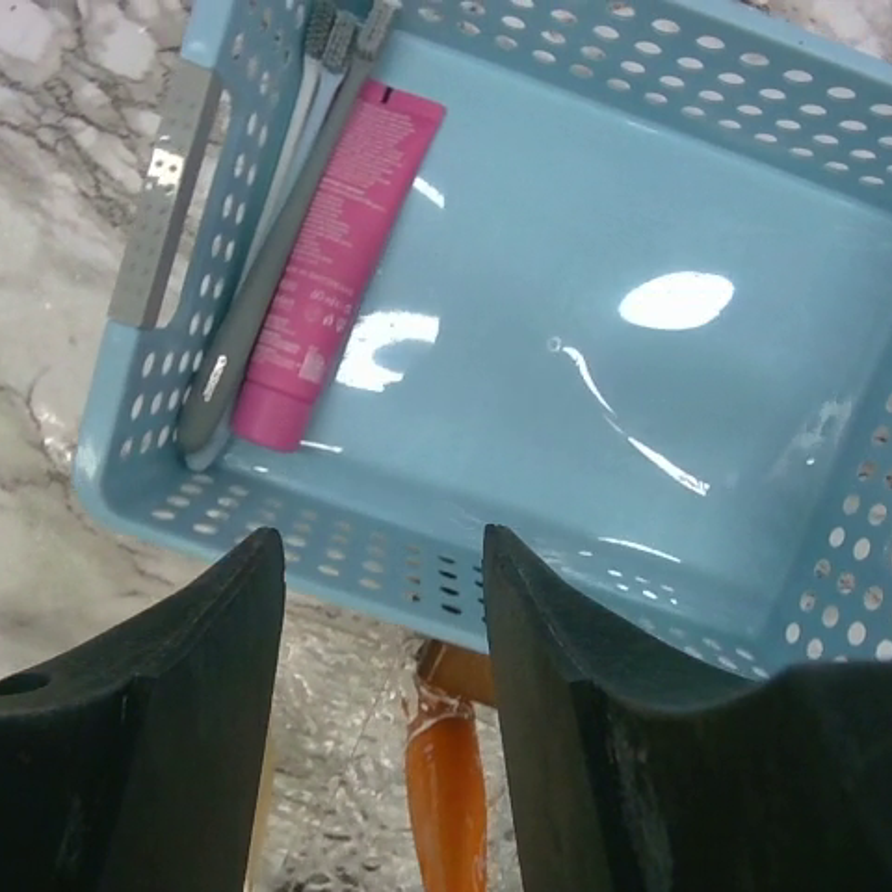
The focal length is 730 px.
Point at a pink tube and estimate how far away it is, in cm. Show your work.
Location: (378, 157)
Edge pixels: (254, 442), (406, 93)
Apparent size = sqrt((406 - 254)^2 + (442 - 93)^2) = 381 px
Physical size ≈ 15.0 cm
Distance from the camera = focal length * physical size / apparent size = 730 * 15.0 / 381 = 28.7 cm
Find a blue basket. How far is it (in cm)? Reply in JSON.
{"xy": [671, 335], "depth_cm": 30.5}
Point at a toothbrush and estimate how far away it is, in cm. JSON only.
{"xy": [216, 381], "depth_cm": 27.9}
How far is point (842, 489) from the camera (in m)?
0.305
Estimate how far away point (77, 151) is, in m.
0.293
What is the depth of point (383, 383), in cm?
30.8
